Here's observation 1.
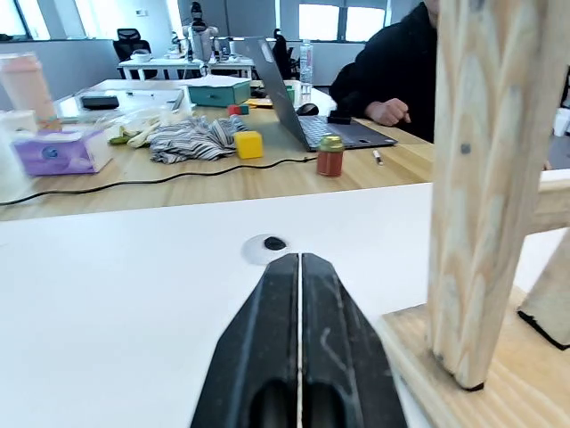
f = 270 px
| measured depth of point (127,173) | 52 centimeters |
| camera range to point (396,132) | 80 centimeters |
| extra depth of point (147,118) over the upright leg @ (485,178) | 62 centimeters |
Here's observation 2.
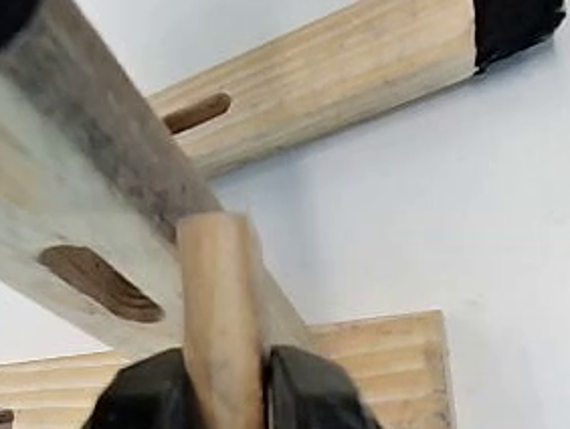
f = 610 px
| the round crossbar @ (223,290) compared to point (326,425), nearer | point (326,425) |
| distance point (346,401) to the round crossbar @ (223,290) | 3 centimeters |
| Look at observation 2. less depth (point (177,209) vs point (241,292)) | point (241,292) |
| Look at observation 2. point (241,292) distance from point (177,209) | 3 centimeters |
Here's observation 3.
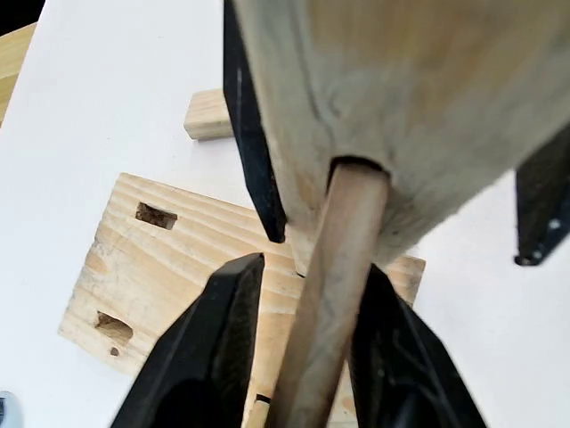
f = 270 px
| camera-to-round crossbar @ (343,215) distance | 6 centimeters |
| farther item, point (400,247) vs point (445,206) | point (400,247) |
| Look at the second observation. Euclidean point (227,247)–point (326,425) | 3 centimeters |
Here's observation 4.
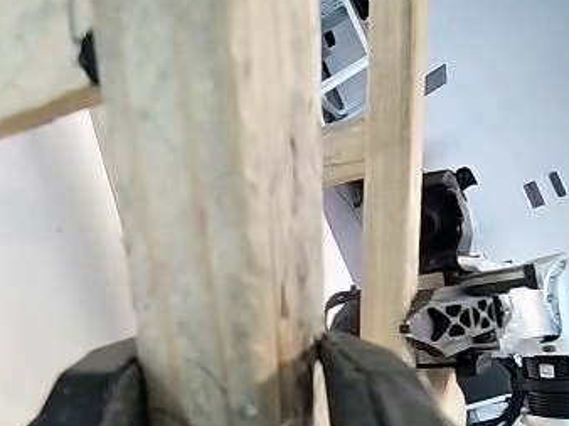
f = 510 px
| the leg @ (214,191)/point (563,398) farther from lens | point (563,398) |
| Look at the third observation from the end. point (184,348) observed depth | 9 centimeters |
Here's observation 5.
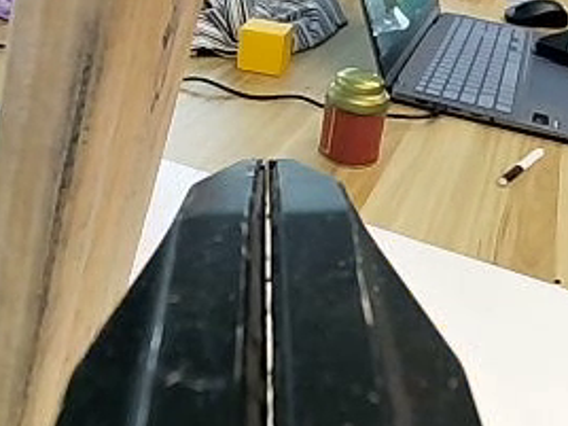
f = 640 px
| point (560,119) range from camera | 67 centimeters |
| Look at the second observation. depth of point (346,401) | 7 centimeters |
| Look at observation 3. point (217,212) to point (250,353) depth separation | 9 centimeters |
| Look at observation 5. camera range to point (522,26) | 99 centimeters |
